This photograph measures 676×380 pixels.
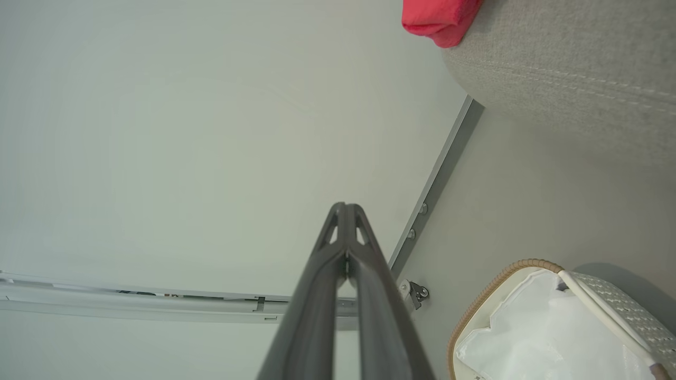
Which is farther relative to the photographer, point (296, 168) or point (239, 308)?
point (239, 308)

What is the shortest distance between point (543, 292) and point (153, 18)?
32.66 inches

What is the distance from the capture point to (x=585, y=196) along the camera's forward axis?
1.382 feet

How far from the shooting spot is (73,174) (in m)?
0.59

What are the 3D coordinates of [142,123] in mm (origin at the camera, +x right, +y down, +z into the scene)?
(-436, -146, 564)

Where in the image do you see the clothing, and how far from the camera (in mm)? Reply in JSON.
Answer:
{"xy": [438, 20], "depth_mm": 233}

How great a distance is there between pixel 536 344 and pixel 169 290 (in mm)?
961

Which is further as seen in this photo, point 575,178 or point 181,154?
point 181,154

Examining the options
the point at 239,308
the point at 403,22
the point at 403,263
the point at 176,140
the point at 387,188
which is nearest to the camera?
the point at 403,22

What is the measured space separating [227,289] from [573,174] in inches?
37.69

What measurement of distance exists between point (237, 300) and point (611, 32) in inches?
39.60

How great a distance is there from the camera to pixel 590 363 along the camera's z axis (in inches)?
13.06

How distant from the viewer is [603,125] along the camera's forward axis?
0.524 ft

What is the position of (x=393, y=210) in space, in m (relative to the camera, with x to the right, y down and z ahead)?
(0.172, 0.065, 0.791)

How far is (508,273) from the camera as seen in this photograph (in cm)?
38.3

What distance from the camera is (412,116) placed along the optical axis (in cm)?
65.0

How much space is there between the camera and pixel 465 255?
0.67m

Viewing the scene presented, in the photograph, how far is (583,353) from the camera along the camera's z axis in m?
0.34
